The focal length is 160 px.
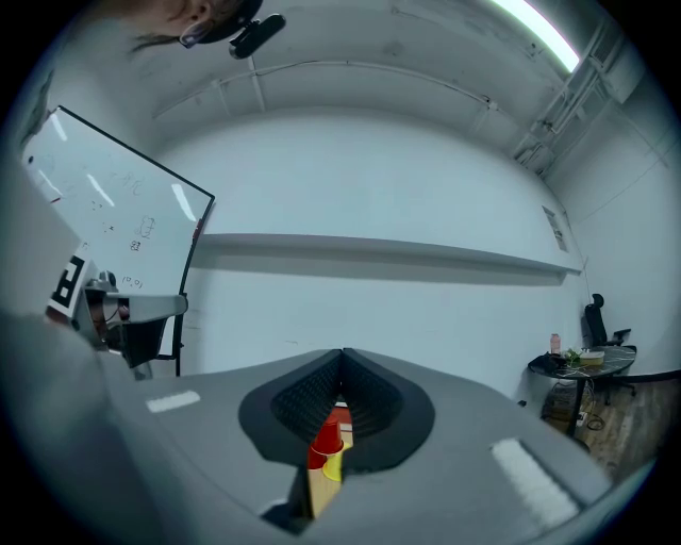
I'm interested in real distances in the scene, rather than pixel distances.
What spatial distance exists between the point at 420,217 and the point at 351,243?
399 mm

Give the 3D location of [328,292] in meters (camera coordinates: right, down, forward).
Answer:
(-0.079, 0.111, 0.809)

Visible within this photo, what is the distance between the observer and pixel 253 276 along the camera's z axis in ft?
2.679

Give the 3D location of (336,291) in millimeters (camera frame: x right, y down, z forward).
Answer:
(-36, 106, 813)

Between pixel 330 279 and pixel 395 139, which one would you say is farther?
pixel 395 139

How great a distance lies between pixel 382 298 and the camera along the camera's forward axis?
810 millimetres

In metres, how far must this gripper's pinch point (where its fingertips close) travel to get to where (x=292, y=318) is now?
0.724

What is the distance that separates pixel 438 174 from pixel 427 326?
1.008 meters

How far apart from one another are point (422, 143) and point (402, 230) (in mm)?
990

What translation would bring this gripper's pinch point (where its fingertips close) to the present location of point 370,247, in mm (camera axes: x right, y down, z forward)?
(147, -172, 710)

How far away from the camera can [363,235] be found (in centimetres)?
73.0

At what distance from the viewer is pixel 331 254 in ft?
2.861

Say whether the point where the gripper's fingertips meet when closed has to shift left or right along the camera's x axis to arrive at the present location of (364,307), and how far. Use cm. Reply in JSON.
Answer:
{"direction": "right", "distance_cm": 11.2}

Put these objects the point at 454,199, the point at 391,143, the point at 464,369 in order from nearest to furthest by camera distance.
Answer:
the point at 464,369 → the point at 454,199 → the point at 391,143

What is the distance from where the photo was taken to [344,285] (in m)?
0.824

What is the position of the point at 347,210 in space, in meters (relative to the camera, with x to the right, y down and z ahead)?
(0.018, -0.302, 0.774)

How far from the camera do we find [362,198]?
0.804 meters

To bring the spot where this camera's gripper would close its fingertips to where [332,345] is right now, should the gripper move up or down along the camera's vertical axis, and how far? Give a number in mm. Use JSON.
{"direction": "down", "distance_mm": 308}

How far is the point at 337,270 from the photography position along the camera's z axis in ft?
2.778

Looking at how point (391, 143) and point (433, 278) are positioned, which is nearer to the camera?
point (433, 278)

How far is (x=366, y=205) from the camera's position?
78.9 cm

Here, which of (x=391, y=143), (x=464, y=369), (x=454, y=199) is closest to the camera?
(x=464, y=369)

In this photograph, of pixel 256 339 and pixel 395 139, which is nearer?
pixel 256 339

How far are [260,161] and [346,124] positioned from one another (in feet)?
2.613

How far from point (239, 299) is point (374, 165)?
3.685ft

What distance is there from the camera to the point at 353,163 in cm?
90.0

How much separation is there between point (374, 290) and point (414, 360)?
0.422 m
